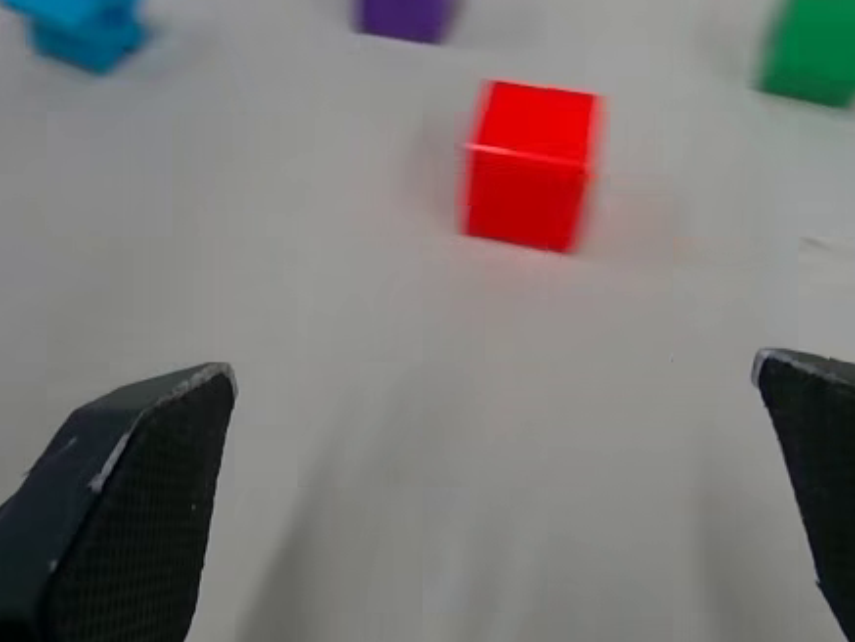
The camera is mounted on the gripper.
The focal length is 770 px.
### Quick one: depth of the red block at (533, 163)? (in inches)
The depth is 7.1 in.

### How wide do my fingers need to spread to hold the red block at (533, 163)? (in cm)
Looks like 3.0 cm.

